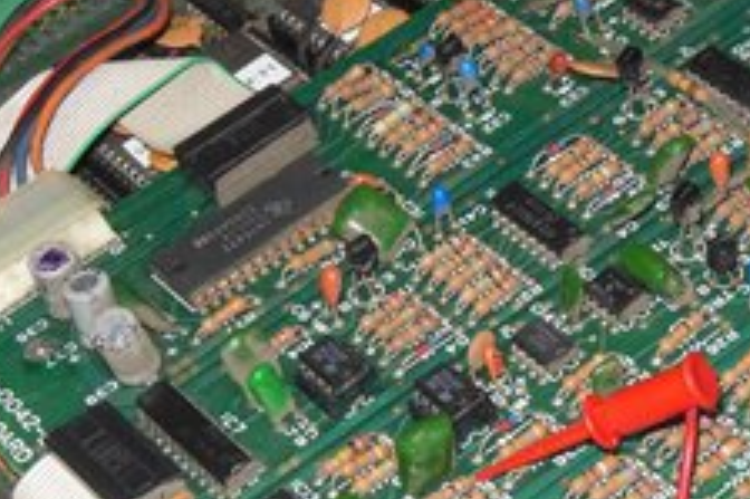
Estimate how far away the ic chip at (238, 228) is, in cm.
37.5
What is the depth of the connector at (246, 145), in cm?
38.6
